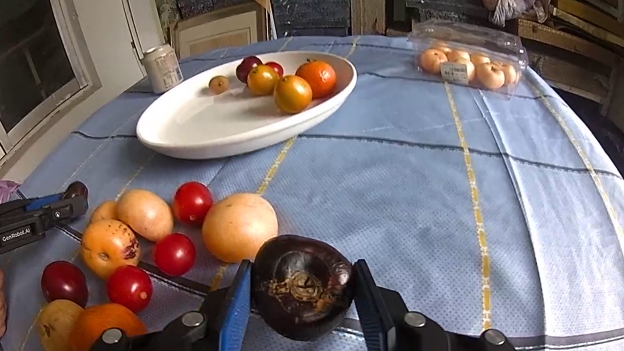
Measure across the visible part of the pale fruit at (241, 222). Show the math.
True size ≈ 4.6 cm
Edges: (212, 254), (264, 199)
Size in the image = sqrt((264 - 212)^2 + (254 - 199)^2) = 76 px
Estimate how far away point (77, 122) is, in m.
0.988
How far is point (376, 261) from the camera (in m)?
0.154
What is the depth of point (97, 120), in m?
0.425
